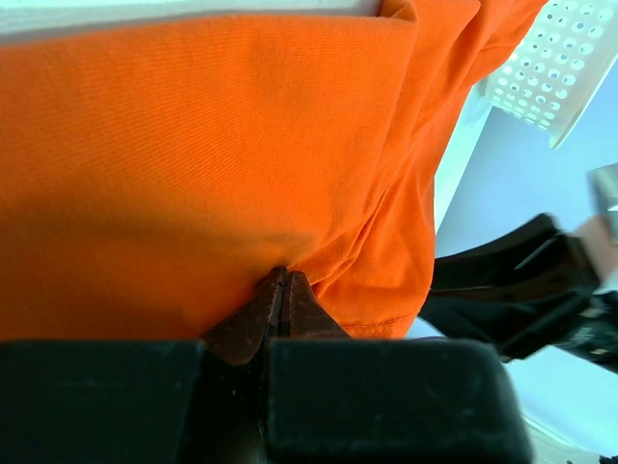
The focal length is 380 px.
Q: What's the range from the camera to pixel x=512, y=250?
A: 291mm
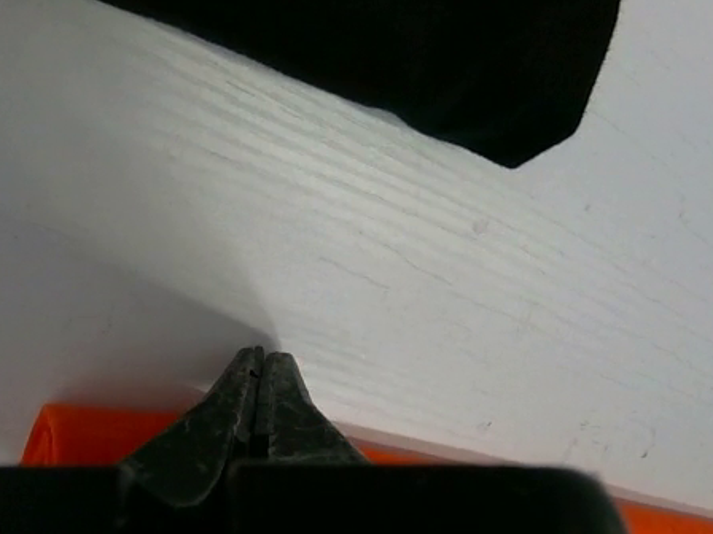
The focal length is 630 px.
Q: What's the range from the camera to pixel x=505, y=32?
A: 114mm
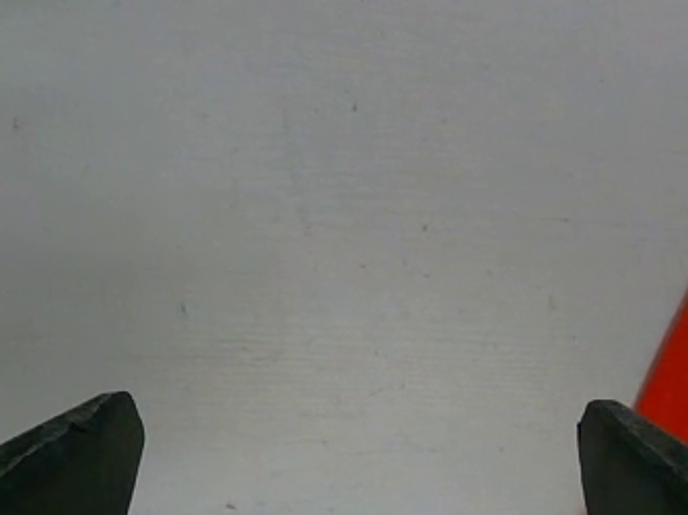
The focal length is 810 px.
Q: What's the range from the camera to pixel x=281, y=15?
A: 374mm
